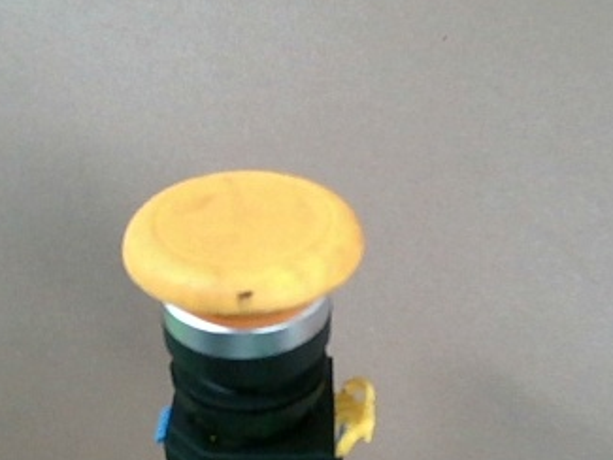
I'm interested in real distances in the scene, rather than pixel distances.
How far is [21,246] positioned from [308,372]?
21.2 centimetres

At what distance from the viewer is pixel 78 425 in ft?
0.960

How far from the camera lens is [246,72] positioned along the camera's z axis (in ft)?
0.947

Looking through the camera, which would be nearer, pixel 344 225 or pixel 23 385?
pixel 344 225

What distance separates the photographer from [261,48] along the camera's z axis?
11.35 inches

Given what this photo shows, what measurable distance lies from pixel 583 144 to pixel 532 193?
0.025m

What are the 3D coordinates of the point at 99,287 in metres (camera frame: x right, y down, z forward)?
(-0.084, 0.023, 0.294)

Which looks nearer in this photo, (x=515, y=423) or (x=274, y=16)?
(x=515, y=423)

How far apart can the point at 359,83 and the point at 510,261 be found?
0.288 feet

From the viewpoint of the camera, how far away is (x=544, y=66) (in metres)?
0.272

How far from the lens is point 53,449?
294mm

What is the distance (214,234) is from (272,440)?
1.58 inches

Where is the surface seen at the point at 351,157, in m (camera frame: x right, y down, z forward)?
(0.017, -0.027, 0.281)

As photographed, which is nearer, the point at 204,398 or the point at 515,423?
the point at 204,398

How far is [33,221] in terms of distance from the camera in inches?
11.80

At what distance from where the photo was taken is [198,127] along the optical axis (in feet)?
0.954

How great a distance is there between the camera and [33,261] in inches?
11.77

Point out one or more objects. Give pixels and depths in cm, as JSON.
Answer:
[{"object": "button", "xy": [246, 293], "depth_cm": 10.4}]
